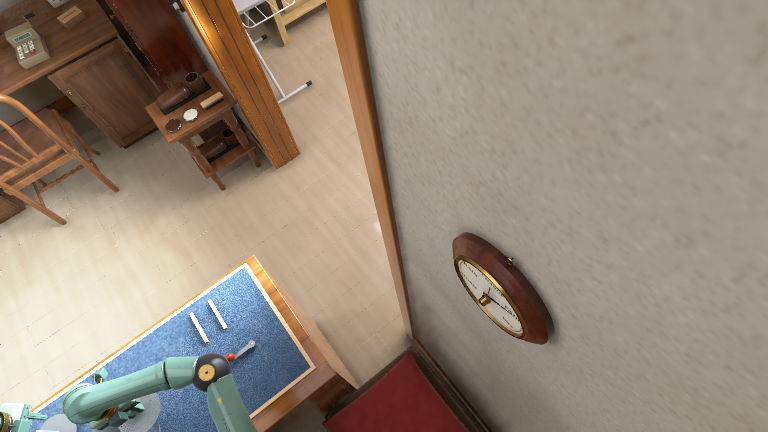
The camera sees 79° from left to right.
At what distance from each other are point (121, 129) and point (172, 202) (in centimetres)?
59.0

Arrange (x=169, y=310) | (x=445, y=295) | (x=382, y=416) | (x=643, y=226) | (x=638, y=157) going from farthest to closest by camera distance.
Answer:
(x=169, y=310), (x=382, y=416), (x=445, y=295), (x=643, y=226), (x=638, y=157)

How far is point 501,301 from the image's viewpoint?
76.0 cm

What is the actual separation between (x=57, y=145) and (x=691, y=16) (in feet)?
9.790

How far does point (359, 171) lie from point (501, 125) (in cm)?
237.9

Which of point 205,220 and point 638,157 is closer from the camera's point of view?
point 638,157

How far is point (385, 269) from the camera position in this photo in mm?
2548

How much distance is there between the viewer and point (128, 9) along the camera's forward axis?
2153 millimetres

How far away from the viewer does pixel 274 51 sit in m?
3.420

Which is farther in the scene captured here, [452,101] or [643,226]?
[452,101]

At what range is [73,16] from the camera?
2.549 meters

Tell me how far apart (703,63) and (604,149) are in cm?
12.0

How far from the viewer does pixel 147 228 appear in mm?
2822

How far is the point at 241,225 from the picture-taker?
276.6cm

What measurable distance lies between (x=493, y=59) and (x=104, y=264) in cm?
292.1

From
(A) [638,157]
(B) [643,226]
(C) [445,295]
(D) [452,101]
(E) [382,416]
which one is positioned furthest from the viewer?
(E) [382,416]

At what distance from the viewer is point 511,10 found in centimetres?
38.5

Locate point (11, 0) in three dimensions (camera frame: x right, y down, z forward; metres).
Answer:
(-2.188, -1.266, 2.718)

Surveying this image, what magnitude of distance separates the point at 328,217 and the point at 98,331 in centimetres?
140.5

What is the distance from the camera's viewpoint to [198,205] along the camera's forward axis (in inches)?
112.69

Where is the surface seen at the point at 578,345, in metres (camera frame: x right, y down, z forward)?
(0.291, 0.194, 0.692)

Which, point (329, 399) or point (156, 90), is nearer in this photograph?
point (329, 399)

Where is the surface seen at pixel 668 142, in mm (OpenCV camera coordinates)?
(206, -53, 335)
